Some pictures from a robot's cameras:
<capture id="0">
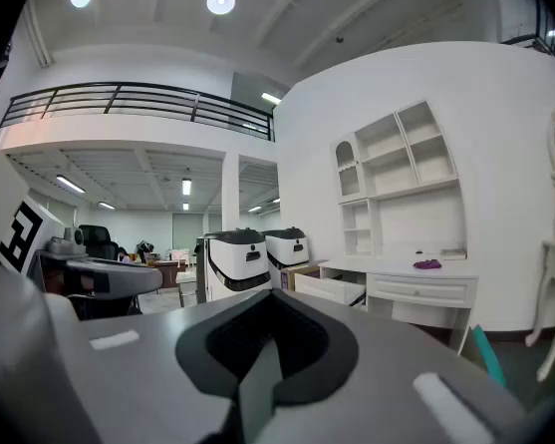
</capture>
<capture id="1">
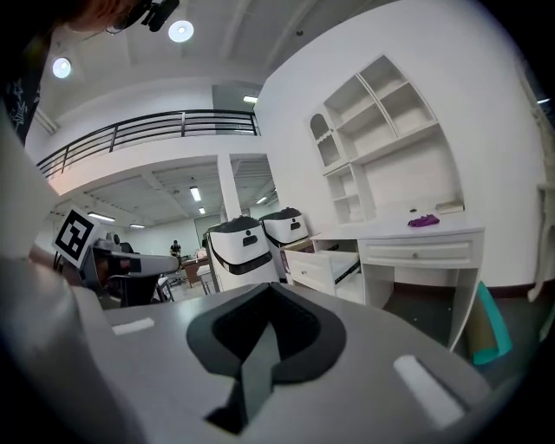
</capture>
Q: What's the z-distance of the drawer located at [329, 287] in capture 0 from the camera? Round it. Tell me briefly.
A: About 0.7 meters.
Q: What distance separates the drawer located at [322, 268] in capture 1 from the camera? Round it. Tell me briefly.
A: Maybe 0.6 meters.
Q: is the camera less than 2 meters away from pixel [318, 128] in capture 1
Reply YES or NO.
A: YES
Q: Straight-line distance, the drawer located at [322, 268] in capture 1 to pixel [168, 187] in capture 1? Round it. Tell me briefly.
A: Straight line: 4.0 meters.
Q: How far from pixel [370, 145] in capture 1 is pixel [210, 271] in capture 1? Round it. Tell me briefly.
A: Estimated: 2.1 meters.
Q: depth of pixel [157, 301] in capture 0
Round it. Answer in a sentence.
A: Pixel [157, 301] in capture 0 sits about 2.3 meters away.
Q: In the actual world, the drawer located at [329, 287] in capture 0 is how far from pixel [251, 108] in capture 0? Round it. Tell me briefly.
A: Approximately 3.4 meters.
